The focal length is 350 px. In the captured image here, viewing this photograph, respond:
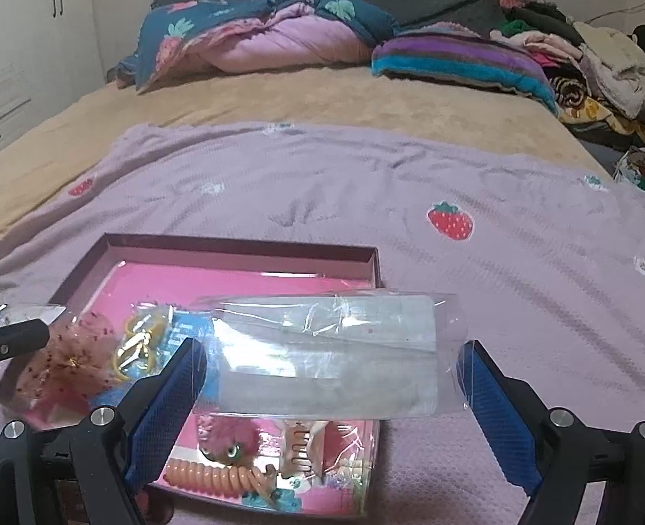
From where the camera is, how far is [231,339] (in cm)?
11.5

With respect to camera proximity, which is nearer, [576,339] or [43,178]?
[576,339]

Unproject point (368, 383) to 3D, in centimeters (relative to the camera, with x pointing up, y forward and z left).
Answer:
(-3.9, 10.7, -1.5)

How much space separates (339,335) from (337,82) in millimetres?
993

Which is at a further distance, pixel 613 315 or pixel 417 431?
pixel 613 315

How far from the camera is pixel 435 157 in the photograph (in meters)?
0.520

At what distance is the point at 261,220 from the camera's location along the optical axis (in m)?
0.400

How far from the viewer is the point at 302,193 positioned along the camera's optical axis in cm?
44.2

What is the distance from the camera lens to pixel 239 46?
1.031 meters

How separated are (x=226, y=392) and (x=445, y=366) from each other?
73 mm

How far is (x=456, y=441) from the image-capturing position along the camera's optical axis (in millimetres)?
206

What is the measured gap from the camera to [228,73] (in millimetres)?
1125

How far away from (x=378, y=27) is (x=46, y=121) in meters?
1.366

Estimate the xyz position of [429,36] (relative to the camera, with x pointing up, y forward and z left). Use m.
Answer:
(0.728, 0.924, -0.343)

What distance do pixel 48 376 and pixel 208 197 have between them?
0.302 meters

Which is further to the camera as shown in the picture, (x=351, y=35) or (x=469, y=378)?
(x=351, y=35)

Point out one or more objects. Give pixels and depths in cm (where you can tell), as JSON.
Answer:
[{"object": "pale grey card", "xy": [328, 361], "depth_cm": 11.0}, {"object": "pink bow", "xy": [72, 361], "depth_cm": 23.2}, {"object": "orange spiral hair tie", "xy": [214, 475]}]

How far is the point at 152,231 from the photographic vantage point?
391 millimetres
